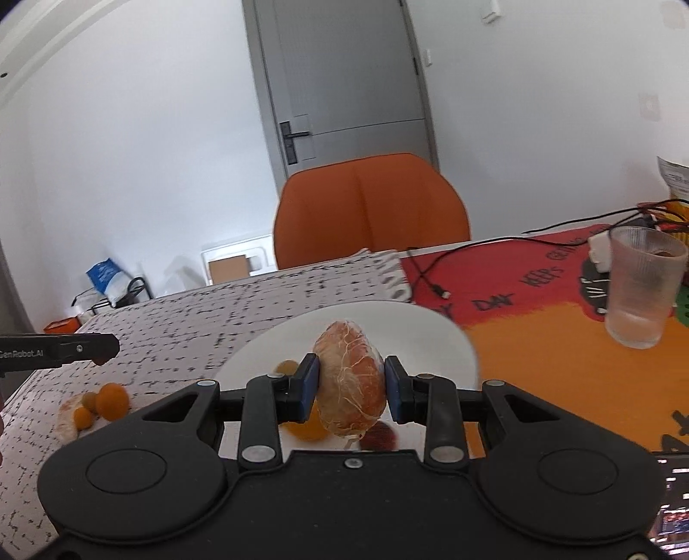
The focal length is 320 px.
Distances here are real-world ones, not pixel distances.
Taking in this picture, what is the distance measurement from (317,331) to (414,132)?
157.3 cm

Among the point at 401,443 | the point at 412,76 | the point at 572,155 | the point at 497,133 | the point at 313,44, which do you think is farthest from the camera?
the point at 412,76

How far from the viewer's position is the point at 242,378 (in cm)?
25.6

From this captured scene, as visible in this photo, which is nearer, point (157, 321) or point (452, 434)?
point (452, 434)

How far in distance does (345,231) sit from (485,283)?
17.69 inches

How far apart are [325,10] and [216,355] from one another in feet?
5.924

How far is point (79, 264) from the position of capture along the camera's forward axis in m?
1.666

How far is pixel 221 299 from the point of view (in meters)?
0.483

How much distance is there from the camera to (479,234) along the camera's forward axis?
52.20 inches

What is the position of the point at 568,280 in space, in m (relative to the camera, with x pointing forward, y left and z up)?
(0.355, -0.282, 0.006)

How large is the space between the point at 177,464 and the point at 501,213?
1.225 m

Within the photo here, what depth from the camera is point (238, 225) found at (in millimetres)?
1701

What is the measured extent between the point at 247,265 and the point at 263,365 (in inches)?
61.94

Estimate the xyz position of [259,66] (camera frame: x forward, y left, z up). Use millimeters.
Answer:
(1360, 496, 1146)

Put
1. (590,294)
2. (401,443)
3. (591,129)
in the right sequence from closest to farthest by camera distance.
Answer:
(401,443) < (590,294) < (591,129)

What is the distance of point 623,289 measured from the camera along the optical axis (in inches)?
8.55

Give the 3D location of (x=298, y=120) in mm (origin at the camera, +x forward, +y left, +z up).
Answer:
(1507, 291, 853)

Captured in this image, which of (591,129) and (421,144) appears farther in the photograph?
(421,144)

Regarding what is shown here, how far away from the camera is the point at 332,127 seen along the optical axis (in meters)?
1.534

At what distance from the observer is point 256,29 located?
1264 millimetres

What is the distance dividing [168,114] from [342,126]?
100.6cm

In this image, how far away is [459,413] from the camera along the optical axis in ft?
0.240

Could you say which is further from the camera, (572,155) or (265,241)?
(265,241)
